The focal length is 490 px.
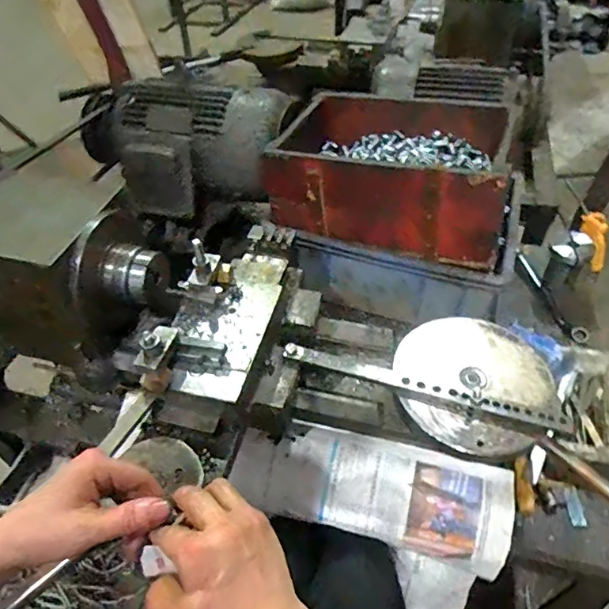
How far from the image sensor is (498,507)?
1.947ft

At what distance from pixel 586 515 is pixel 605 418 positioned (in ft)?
0.464

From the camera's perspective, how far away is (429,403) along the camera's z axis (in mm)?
555

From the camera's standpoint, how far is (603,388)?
2.371 feet

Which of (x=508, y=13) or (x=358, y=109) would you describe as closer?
(x=358, y=109)

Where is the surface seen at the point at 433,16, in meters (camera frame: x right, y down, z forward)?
(0.329, -0.738, 1.253)

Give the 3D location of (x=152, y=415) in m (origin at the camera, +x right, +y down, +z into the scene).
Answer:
(-0.172, 0.125, 0.553)

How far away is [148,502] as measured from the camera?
342 mm

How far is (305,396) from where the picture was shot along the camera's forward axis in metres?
0.609

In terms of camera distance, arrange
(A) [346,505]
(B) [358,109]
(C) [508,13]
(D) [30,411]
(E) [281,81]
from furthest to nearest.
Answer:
(E) [281,81], (C) [508,13], (B) [358,109], (D) [30,411], (A) [346,505]

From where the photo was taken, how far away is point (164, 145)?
79.6cm

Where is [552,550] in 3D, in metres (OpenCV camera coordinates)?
(0.296, 0.294, 0.584)

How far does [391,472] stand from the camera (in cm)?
62.1

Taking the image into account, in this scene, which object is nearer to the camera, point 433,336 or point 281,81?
point 433,336

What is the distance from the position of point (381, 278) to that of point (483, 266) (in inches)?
6.27

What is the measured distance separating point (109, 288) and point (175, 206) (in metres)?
0.273

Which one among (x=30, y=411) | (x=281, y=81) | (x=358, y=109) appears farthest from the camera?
(x=281, y=81)

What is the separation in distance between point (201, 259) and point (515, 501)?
0.483 m

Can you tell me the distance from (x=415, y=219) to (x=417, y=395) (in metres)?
0.282

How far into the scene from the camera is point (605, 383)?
0.726 m

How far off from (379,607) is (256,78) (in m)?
1.338

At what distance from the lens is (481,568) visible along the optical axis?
1.959 ft

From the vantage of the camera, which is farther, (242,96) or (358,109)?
(358,109)
